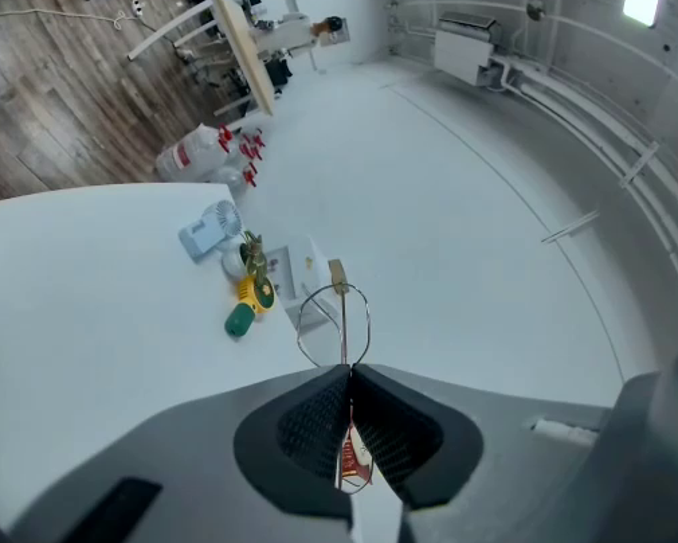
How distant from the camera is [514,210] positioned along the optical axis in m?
1.047

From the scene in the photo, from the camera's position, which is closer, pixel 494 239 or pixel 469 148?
pixel 494 239

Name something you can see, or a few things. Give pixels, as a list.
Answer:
- glasses (339,321)

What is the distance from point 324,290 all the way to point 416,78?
3994 millimetres

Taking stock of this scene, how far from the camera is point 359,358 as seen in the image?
2.932 ft

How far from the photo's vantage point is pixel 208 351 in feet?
0.880

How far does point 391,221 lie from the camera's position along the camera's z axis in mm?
1210

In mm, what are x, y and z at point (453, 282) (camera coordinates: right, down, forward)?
(585, 64, 954)

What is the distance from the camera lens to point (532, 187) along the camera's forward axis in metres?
1.089

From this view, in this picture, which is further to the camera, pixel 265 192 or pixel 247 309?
pixel 265 192

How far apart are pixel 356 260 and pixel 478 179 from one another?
1.118 m

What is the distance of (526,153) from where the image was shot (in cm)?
125.1

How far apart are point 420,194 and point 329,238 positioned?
695mm

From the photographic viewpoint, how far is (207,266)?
1.012 ft

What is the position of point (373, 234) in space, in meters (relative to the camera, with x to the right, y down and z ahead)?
(0.208, -0.221, 1.189)

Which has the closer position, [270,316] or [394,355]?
[270,316]

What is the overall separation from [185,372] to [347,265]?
0.962 meters

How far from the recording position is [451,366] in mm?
788
